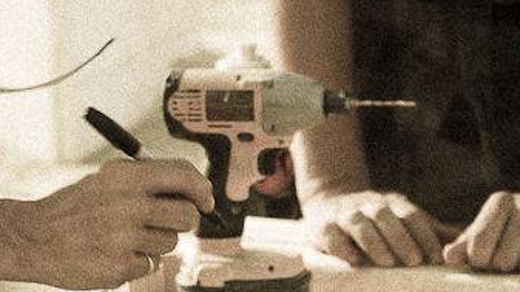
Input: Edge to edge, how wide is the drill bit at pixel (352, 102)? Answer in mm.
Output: 7 millimetres.
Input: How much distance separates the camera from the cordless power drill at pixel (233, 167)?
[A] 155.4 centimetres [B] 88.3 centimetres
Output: A
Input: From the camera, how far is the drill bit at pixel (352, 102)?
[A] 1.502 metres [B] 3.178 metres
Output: A
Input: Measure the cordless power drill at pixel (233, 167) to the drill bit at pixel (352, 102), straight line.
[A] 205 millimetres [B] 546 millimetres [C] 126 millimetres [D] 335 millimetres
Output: C
